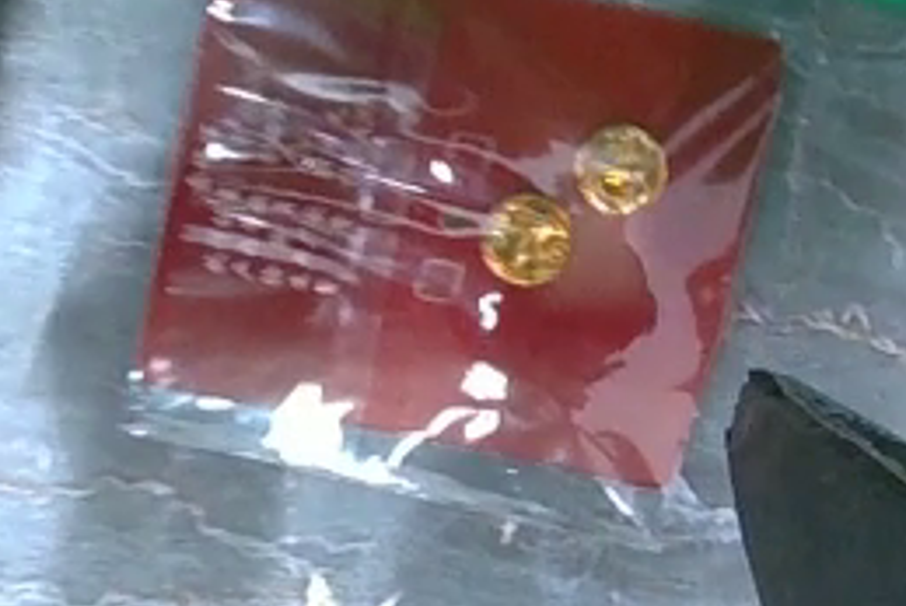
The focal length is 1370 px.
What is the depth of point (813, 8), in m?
0.17
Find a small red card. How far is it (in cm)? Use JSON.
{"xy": [386, 92], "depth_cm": 16.7}
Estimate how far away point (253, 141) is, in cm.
16.8
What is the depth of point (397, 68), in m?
0.17
